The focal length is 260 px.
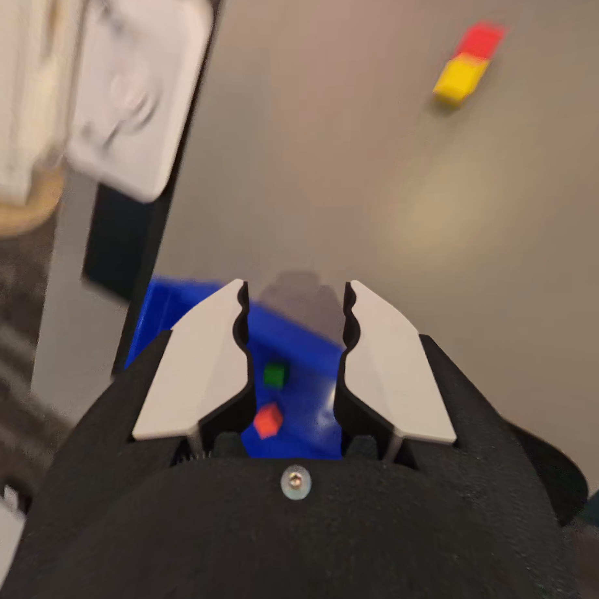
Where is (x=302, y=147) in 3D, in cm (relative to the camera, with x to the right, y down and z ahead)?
(0.4, -16.7, 28.8)

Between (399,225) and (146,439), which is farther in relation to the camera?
(399,225)

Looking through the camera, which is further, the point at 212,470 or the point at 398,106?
the point at 398,106

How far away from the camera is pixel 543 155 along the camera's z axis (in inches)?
9.31

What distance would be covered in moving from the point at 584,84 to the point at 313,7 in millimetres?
257

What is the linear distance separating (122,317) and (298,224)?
1.000 ft

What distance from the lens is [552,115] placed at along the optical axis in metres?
0.23

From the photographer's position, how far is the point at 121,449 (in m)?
0.06

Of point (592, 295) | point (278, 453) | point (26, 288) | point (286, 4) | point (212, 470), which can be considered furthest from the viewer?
point (26, 288)

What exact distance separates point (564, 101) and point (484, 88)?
65mm

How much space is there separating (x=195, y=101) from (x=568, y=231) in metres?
0.42

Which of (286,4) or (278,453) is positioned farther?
(278,453)

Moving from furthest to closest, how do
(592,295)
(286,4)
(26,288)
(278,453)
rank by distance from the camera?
(26,288), (278,453), (286,4), (592,295)

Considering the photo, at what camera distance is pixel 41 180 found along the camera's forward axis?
0.21m

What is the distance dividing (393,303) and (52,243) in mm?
1786

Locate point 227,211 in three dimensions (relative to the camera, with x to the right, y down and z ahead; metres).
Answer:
(-0.088, -0.109, 0.323)

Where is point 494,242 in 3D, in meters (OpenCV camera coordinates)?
(0.193, -0.056, 0.258)

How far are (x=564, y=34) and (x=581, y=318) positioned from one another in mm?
248

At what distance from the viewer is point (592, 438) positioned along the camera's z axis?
0.27m

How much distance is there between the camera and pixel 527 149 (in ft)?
0.78

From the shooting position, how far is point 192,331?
91 mm

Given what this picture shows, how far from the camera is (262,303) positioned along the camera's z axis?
1.095ft

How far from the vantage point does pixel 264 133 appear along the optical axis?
0.968 ft
